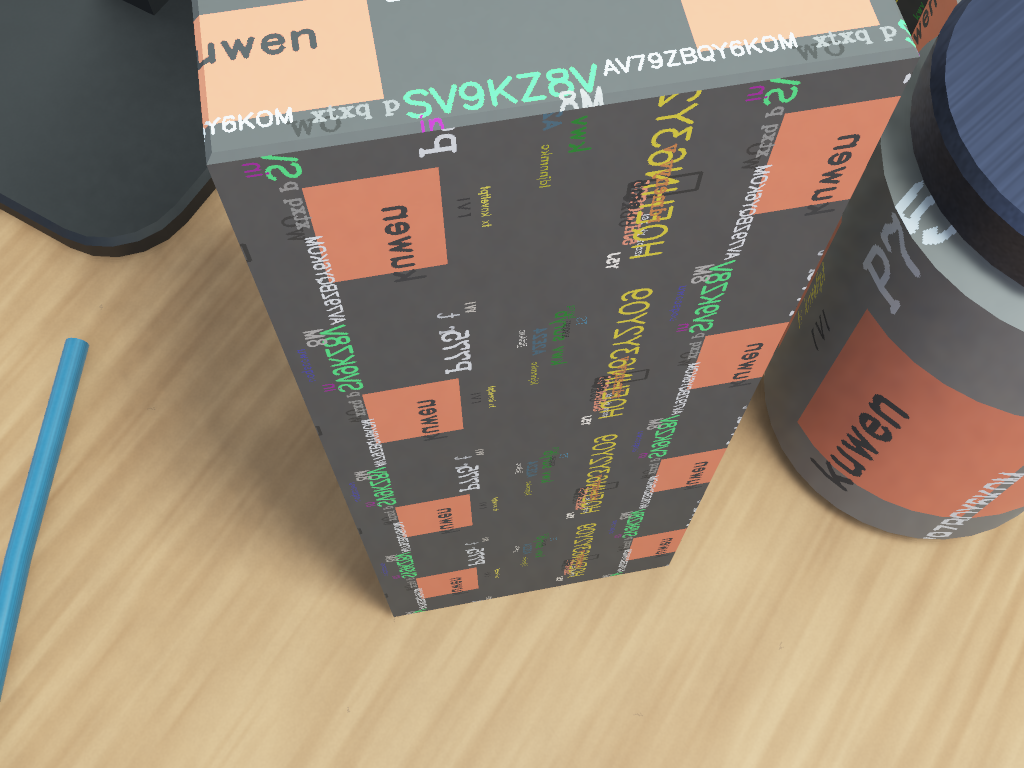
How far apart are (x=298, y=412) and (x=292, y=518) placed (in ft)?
0.105

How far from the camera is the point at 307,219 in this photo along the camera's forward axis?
0.122 m

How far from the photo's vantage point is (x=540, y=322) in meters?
0.155

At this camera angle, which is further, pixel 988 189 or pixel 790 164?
pixel 988 189

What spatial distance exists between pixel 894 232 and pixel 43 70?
27.8cm

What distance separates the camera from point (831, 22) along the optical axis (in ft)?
0.386

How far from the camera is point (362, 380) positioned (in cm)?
16.1

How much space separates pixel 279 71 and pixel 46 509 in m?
0.228

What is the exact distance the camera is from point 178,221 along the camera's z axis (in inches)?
13.33

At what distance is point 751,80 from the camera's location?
0.377 ft

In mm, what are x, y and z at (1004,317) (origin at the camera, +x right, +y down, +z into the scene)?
(90, -12, 201)

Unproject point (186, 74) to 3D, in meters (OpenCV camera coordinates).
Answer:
(-0.106, -0.101, 0.357)

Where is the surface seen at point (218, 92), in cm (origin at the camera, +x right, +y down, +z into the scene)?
(-3.0, -3.0, 11.3)

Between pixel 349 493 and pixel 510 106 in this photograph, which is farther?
pixel 349 493

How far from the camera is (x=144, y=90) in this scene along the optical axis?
1.162ft

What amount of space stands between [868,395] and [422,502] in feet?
0.353

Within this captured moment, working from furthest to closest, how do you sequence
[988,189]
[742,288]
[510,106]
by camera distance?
[988,189], [742,288], [510,106]

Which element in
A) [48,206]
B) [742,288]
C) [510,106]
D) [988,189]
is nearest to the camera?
[510,106]

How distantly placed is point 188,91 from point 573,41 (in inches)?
10.58

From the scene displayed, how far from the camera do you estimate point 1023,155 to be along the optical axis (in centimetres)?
19.2

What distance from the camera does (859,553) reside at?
301 millimetres

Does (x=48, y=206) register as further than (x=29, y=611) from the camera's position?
Yes

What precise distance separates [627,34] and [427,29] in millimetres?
21
